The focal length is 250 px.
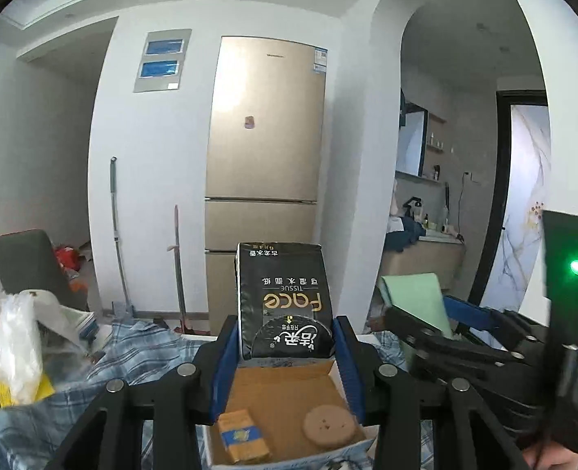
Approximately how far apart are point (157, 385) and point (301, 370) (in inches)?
15.71

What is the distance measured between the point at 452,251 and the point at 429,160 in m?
0.811

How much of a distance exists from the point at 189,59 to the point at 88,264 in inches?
101.64

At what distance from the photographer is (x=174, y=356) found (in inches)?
16.48

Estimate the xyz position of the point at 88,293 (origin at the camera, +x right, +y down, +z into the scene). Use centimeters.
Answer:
(-189.3, 50.2, 176.5)

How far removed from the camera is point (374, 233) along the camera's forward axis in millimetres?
1408

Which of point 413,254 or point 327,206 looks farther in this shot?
point 327,206

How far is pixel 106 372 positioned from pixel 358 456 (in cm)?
42.6

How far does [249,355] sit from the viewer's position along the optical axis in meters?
0.098

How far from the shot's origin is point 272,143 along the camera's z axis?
1081mm

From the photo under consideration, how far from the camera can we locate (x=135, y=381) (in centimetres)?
30.9

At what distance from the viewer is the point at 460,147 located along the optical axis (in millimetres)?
1774

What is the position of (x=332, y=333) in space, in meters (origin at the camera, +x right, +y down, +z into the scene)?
(0.020, 0.045, 0.109)

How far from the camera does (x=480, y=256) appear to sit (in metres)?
1.588

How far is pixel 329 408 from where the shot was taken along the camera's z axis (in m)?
0.325

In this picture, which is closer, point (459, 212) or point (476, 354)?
point (476, 354)

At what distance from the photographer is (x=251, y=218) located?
1.147m

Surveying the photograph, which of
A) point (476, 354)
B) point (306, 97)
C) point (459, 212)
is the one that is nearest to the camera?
point (476, 354)

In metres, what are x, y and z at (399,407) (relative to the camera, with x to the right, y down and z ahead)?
(0.031, 0.047, 0.052)

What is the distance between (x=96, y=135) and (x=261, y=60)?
3.960 ft

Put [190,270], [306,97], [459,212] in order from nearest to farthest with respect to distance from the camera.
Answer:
[306,97] < [190,270] < [459,212]

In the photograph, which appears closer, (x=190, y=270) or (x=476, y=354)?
(x=476, y=354)

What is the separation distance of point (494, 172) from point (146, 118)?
254.5cm
